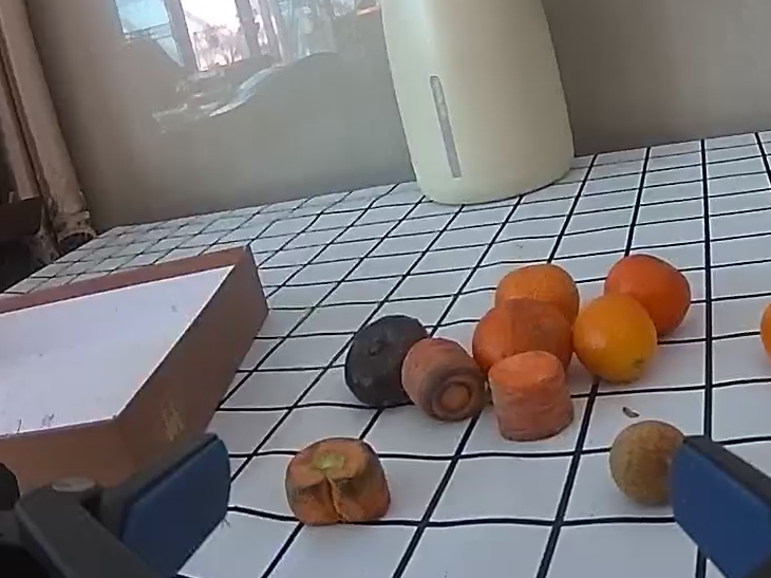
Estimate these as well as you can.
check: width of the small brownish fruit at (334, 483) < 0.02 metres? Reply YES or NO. NO
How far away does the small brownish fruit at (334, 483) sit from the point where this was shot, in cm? approximately 25.8 centimetres
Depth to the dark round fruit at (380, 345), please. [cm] approximately 34.3 centimetres
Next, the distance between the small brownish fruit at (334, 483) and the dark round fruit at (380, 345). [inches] approximately 3.7 inches
